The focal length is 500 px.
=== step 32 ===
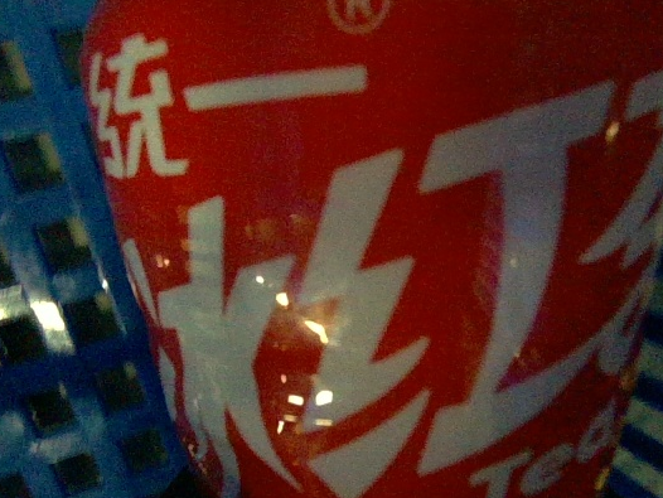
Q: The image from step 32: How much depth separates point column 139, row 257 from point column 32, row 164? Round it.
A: Relative to point column 139, row 257, point column 32, row 164 is further back by 2 centimeters.
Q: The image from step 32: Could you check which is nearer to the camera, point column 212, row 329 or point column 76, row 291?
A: Of point column 212, row 329 and point column 76, row 291, the one in front from the camera's view is point column 212, row 329.
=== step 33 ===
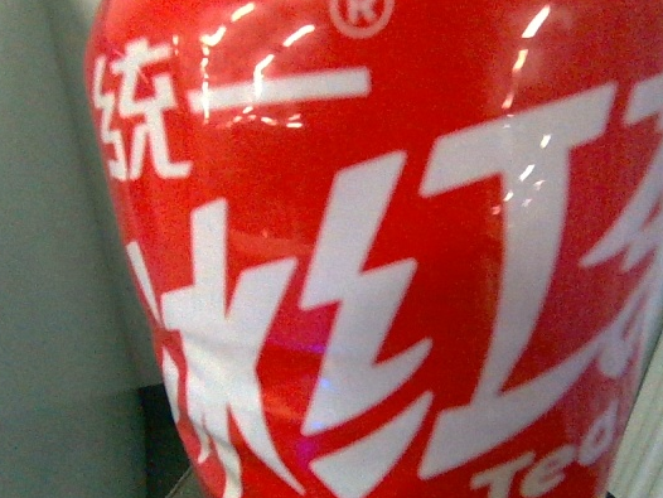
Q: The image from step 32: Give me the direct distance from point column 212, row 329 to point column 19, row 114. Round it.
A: The estimated distance from point column 19, row 114 to point column 212, row 329 is 6 centimeters.
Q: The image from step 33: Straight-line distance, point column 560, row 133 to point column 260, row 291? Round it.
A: From point column 560, row 133 to point column 260, row 291 it is 4 centimeters.
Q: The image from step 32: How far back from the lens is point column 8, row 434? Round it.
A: Seen from the camera, point column 8, row 434 lies at a depth of 10 centimeters.
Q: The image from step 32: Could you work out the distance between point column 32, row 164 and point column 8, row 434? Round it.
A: The estimated distance from point column 8, row 434 to point column 32, row 164 is 5 centimeters.
